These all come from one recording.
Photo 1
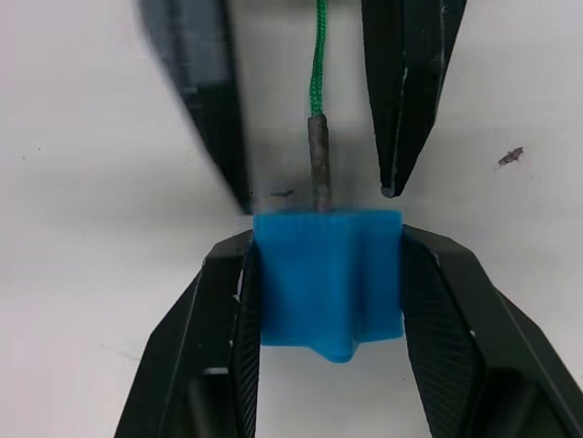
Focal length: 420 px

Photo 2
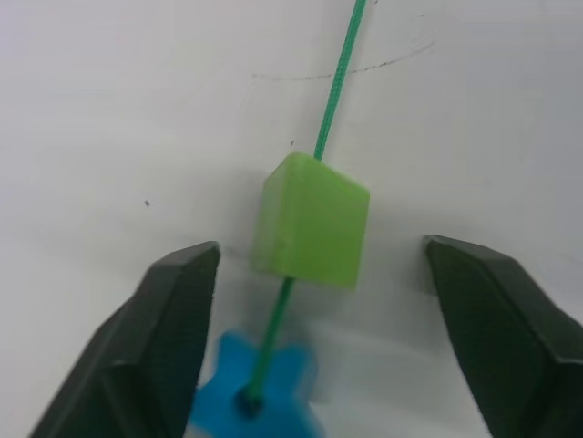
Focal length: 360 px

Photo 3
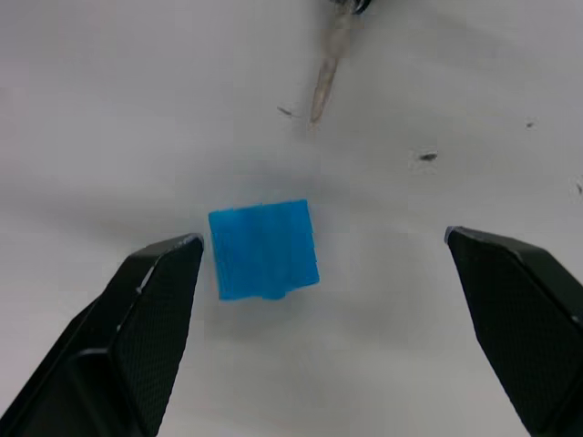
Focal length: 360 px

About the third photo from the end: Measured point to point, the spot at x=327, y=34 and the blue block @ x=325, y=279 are 6.0 cm apart.
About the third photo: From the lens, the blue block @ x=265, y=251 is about 11.1 cm away.
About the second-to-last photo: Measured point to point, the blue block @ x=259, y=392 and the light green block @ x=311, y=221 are 4.3 cm apart.
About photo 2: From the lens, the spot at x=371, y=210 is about 10.3 cm away.
